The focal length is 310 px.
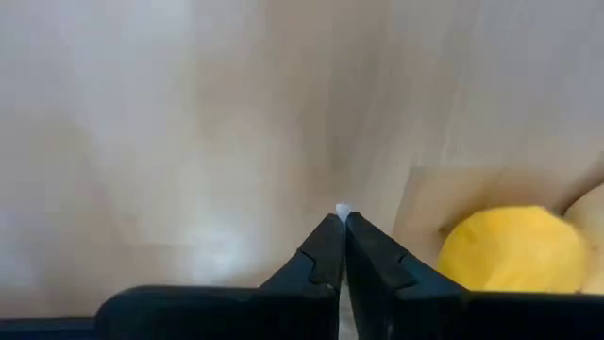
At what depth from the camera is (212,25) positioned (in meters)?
0.101

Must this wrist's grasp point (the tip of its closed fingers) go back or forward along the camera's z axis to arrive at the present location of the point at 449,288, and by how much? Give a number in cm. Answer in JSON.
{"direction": "back", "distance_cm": 4.9}

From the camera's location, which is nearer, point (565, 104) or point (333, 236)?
point (333, 236)

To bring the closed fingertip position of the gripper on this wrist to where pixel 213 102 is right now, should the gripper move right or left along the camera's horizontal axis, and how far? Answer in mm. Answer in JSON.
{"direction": "left", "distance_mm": 44}

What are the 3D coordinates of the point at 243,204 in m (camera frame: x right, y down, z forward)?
(-0.028, 0.015, 0.143)

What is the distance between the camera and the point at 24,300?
0.540 ft

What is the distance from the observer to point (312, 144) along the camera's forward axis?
0.423 feet

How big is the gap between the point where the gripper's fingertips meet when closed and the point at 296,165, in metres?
0.036

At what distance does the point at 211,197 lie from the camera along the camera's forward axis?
0.456 feet

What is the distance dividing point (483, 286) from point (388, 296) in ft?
0.323

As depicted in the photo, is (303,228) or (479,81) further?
(303,228)

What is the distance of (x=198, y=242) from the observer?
153mm

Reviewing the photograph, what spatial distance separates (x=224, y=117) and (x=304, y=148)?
0.115 feet

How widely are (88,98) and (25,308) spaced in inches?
5.51

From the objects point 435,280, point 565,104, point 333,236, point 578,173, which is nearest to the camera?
point 435,280

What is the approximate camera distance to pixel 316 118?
0.403ft

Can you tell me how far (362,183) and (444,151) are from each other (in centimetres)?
3.9

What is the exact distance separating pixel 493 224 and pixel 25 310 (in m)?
0.248

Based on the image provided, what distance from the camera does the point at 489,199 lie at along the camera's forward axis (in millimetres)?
157

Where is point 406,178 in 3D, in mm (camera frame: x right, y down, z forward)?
(48, 3, 144)

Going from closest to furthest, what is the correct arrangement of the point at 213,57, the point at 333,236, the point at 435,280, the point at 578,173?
the point at 435,280, the point at 333,236, the point at 213,57, the point at 578,173

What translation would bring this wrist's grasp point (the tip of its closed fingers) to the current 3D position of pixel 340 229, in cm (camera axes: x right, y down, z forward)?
(0.1, -0.2, -1.7)

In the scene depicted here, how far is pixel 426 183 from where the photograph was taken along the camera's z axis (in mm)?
147

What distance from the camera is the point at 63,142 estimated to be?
4.64 inches

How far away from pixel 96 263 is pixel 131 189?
0.179 feet

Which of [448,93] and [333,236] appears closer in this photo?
[333,236]

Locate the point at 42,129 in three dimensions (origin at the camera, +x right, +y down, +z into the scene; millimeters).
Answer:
(-99, -16, 114)
